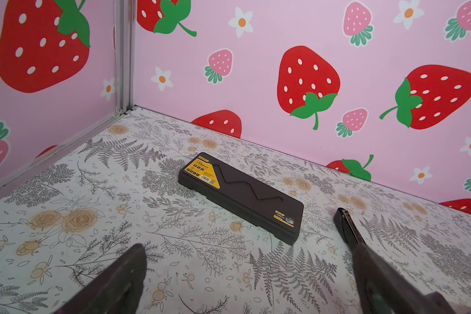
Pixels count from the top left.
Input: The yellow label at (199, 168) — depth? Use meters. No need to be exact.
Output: 0.43 meters
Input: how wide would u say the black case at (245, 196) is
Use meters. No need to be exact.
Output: 0.08 meters
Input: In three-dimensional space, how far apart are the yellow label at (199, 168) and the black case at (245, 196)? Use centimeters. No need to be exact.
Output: 11 centimeters
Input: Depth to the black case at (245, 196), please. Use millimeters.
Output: 404 millimeters
